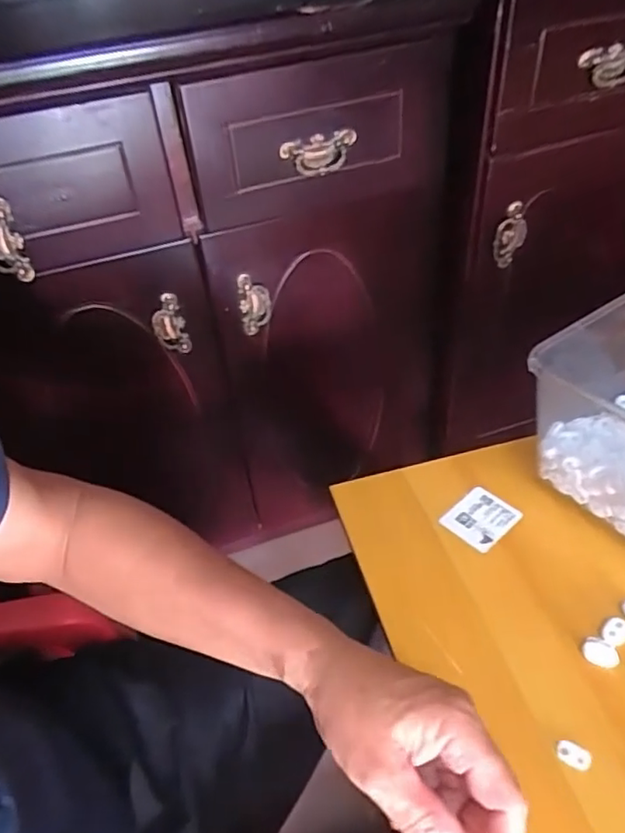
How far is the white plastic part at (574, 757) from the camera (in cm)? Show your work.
Endpoints: (556, 745), (591, 765)
True span ~ 2.6 cm
Apparent span = sqrt((591 - 556)**2 + (765 - 745)**2) = 40 px
Focal length ~ 590 px
Depth = focal length * true span / apparent span = 590 * 2.6 / 40 = 38.4 cm
